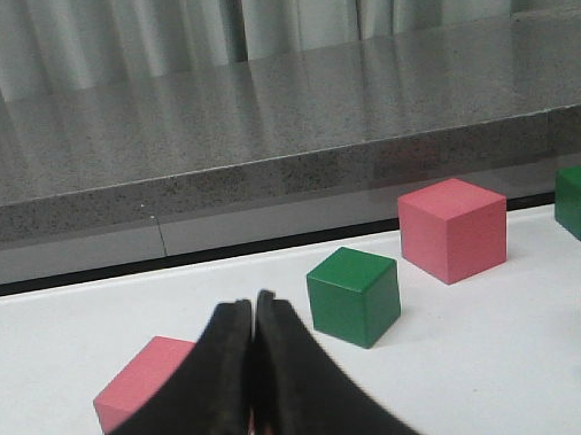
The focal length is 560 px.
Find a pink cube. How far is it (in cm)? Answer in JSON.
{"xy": [451, 220], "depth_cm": 43.5}
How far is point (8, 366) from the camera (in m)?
0.453
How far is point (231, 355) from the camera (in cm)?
8.9
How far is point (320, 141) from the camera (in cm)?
53.6
